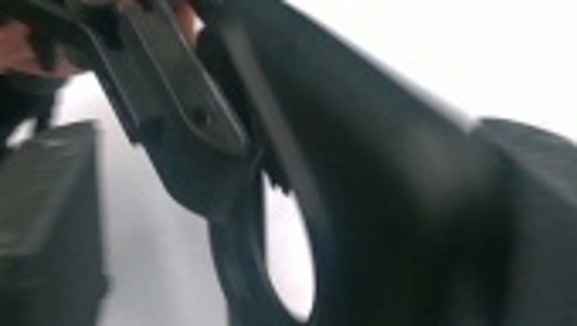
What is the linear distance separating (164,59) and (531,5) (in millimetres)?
297

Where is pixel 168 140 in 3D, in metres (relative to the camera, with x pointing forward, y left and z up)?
(0.135, 0.022, 0.004)

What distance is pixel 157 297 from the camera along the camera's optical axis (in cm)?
33.5

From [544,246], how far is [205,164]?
0.186ft

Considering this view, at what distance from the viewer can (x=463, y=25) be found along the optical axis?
1.293 feet

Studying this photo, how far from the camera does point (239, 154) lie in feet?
0.370

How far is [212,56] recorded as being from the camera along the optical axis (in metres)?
0.146

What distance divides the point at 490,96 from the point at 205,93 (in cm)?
25.1

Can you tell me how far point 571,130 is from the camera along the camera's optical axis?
31.9 cm

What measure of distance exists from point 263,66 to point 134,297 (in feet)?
0.799

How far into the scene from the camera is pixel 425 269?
8.3cm

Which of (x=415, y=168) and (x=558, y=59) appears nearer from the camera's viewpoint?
(x=415, y=168)

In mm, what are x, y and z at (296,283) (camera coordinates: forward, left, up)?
(313, -3, -51)

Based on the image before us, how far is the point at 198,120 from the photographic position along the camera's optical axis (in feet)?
0.391

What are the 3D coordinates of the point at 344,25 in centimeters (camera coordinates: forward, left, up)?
(43.2, -3.1, 7.9)

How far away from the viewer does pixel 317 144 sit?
0.100 meters

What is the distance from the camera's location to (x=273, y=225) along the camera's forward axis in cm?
34.0

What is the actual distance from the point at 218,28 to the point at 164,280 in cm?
21.9

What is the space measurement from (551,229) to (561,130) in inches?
10.09
